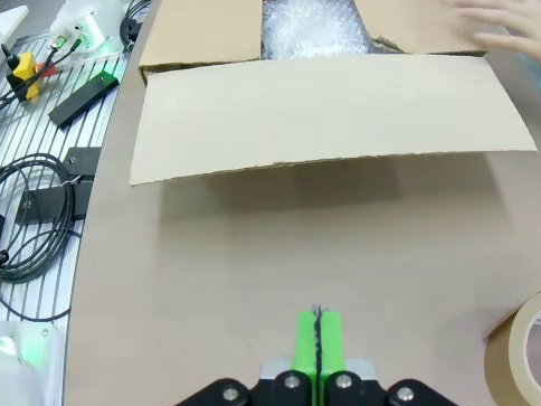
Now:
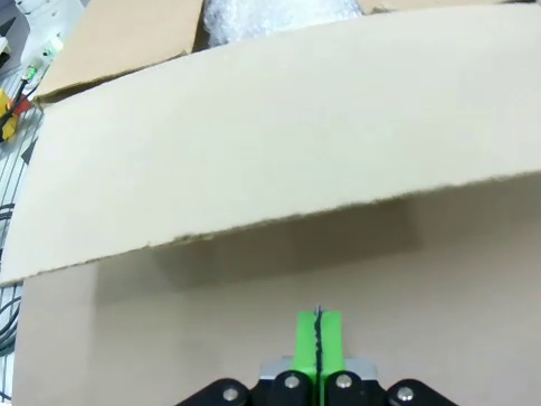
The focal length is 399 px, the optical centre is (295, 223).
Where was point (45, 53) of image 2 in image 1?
[76, 27]
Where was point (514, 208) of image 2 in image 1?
[454, 182]
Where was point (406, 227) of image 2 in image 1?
[383, 185]
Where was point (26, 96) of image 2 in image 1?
[54, 63]
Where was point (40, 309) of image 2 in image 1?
[108, 222]
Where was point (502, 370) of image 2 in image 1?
[441, 275]
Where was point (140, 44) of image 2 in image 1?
[224, 42]
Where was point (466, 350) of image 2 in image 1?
[418, 260]
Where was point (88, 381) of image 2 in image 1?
[153, 272]
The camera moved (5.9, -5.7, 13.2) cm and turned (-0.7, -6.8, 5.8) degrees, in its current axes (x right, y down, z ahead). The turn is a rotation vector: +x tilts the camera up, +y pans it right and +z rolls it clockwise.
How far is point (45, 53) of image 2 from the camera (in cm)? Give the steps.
In image 1: (76, 27)
Lens distortion: too large to triangulate
Depth by eye: about 62.7 cm
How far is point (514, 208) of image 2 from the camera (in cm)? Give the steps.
In image 1: (454, 182)
Lens distortion: too large to triangulate
Depth by eye: about 24.6 cm
